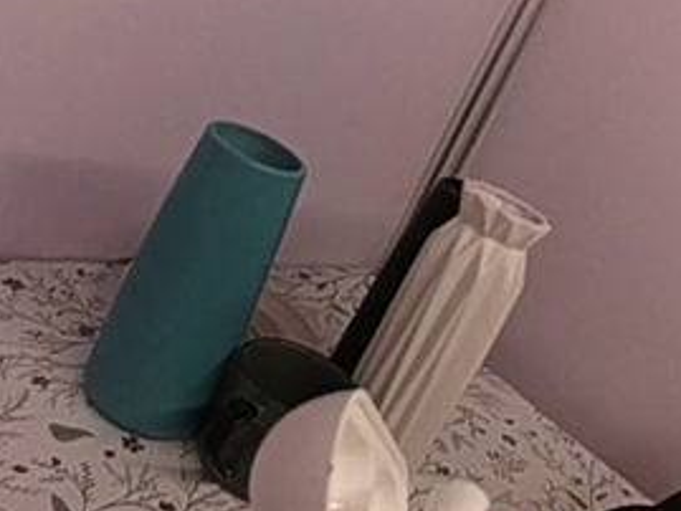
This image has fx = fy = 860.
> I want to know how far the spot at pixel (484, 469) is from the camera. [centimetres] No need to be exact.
75cm from the camera.
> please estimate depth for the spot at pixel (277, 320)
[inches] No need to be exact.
32in from the camera.
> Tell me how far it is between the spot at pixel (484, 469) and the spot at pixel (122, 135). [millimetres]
My estimate is 433mm.
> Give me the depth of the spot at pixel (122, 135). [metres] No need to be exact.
Roughly 0.73m from the viewpoint.
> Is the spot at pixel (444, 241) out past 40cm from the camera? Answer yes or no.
yes
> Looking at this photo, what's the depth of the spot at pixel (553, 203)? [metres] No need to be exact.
The depth is 0.97m.
